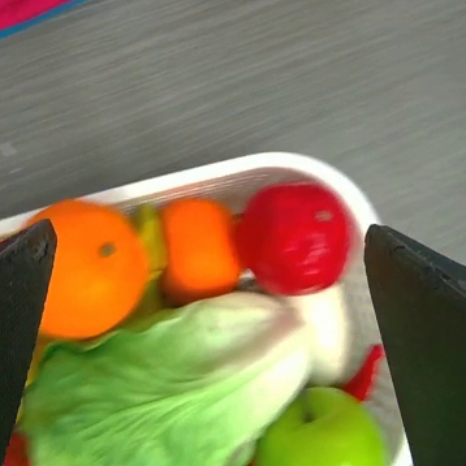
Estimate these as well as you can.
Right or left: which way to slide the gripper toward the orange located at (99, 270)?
left
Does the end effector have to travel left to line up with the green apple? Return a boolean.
false
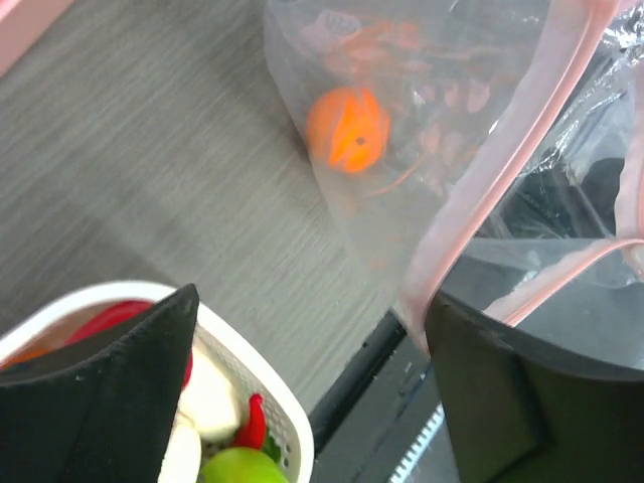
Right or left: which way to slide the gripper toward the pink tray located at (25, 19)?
left
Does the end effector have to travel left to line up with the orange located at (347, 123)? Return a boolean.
false
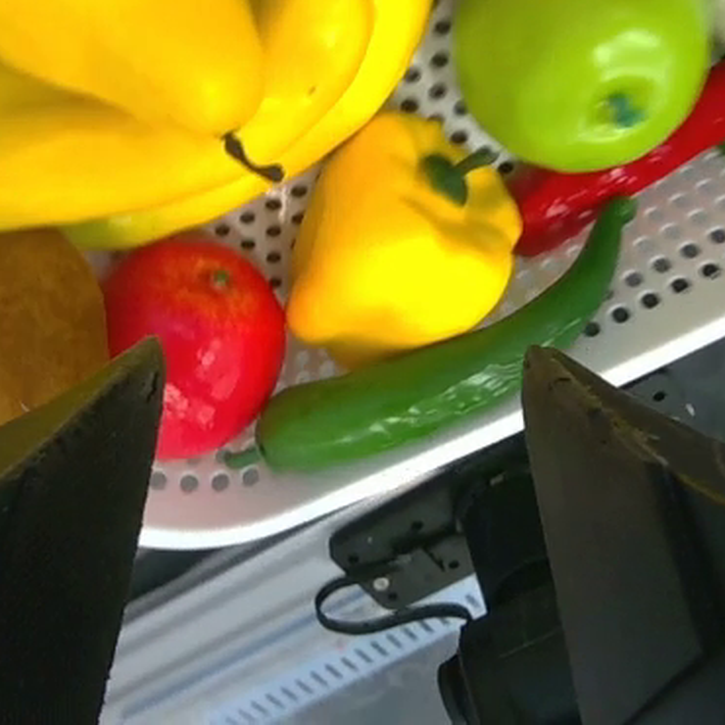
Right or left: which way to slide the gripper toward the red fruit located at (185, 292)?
left
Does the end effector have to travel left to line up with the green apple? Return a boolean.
false
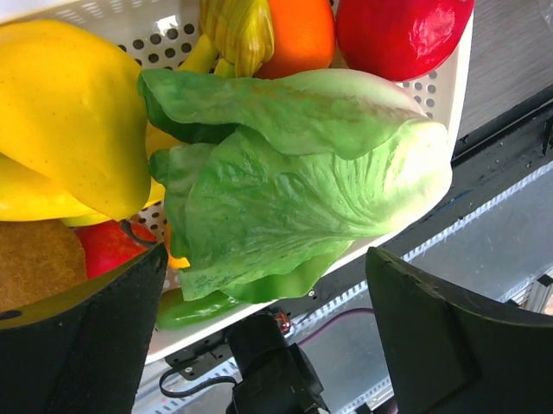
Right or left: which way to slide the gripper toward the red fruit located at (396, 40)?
right
